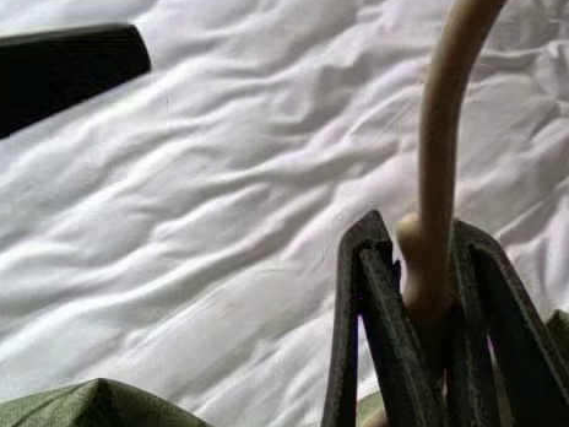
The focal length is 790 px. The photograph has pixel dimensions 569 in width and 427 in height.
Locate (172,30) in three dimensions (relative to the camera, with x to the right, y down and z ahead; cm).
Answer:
(-9.7, -15.9, 71.8)

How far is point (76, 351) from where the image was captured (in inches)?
22.93

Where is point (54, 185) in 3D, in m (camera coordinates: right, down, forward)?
(-0.182, -0.021, 0.653)

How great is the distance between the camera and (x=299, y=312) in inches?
22.96

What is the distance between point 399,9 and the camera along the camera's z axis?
70.4 cm

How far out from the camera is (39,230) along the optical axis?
0.64 meters

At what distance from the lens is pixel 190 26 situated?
0.72 metres

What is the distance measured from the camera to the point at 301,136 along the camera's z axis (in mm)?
652

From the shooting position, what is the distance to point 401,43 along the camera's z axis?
686mm

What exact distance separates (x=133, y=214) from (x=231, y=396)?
170 millimetres

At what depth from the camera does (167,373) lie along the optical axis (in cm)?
56.7

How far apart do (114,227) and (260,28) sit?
8.64 inches

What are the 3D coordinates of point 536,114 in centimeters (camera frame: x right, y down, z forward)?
(20.8, -8.1, 64.1)

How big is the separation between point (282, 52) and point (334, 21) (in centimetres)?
5.5

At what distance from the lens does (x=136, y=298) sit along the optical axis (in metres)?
0.60
